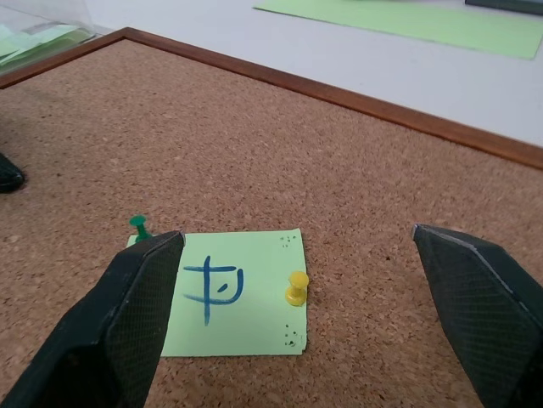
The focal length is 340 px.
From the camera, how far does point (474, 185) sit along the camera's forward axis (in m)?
0.16

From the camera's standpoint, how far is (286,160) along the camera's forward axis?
18.2cm

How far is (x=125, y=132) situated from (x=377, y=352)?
0.18m

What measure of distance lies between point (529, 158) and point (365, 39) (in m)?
0.20

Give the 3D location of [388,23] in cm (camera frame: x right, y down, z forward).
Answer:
(12.8, -19.0, 34.8)

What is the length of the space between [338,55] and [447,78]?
0.09 metres

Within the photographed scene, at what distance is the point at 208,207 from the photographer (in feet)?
0.53

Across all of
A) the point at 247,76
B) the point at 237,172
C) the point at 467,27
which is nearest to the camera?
the point at 237,172

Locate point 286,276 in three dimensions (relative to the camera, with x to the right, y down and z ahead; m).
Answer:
(0.008, 0.029, 0.132)

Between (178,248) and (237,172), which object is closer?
(178,248)

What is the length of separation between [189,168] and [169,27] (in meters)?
0.26

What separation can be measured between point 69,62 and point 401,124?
0.28 m

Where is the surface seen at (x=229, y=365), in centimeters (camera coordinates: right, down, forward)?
(-1.2, 5.4, 11.1)

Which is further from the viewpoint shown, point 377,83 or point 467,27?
point 467,27

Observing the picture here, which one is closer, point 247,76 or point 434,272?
point 434,272

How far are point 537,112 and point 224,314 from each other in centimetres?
24.8

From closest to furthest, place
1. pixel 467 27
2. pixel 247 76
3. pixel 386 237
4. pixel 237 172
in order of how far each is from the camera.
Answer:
pixel 386 237 → pixel 237 172 → pixel 247 76 → pixel 467 27

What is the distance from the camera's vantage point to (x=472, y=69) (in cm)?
27.3

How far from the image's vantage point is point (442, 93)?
24.5cm

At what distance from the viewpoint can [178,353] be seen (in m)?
0.11

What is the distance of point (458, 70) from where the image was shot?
272 mm

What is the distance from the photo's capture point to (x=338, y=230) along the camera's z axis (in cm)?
14.8

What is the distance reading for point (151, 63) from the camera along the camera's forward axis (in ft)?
0.90
